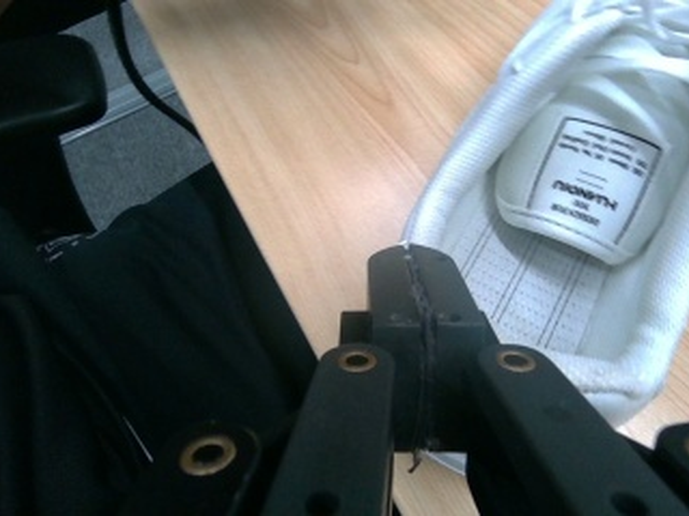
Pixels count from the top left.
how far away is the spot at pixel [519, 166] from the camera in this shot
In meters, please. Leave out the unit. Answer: 0.191
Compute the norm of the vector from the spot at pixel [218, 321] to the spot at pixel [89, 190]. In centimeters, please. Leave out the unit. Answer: 100.0
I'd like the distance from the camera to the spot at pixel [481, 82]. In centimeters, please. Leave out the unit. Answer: 25.7
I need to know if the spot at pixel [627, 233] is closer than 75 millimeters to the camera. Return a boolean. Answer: false
